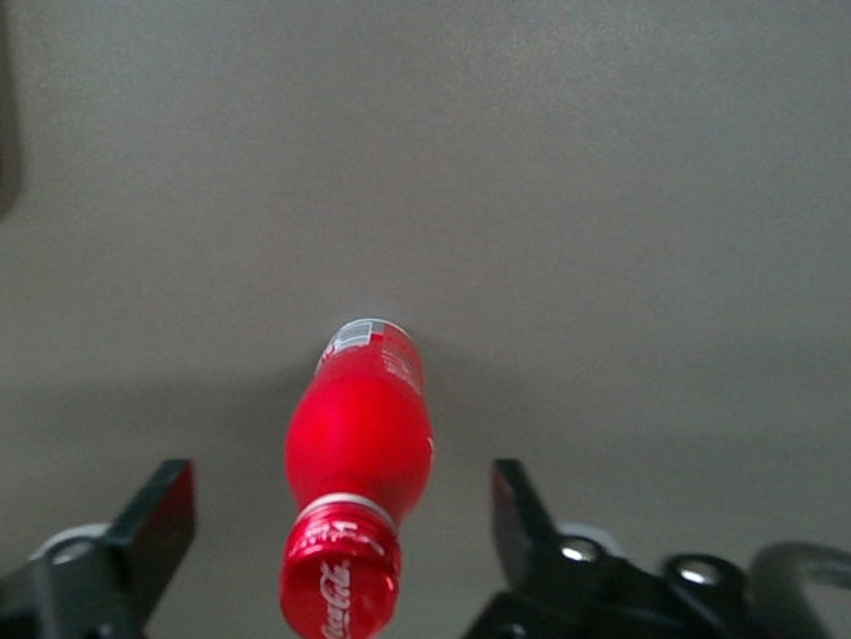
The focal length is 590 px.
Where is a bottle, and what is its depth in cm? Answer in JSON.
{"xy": [360, 437], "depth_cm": 16.8}
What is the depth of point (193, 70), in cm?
28.8
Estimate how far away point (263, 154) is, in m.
0.29
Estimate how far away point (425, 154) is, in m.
0.29
